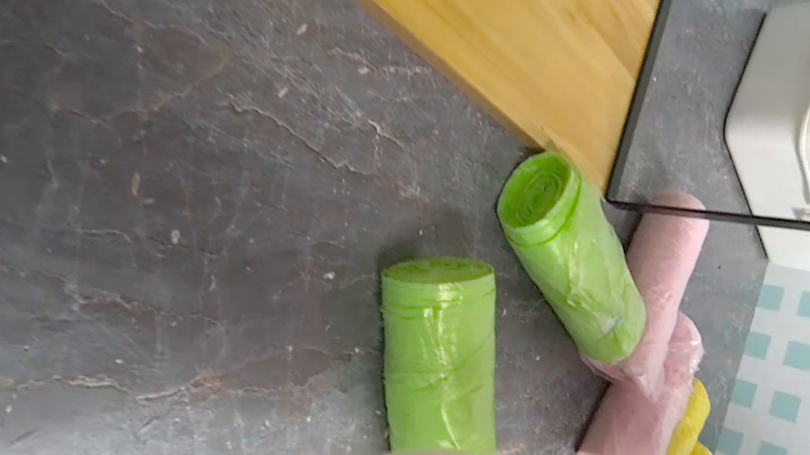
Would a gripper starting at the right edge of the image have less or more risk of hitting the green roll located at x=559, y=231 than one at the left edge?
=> more
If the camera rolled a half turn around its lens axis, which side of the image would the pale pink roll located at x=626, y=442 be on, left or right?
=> left
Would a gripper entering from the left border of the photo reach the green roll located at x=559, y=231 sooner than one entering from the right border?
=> no
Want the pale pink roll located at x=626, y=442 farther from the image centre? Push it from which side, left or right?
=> left
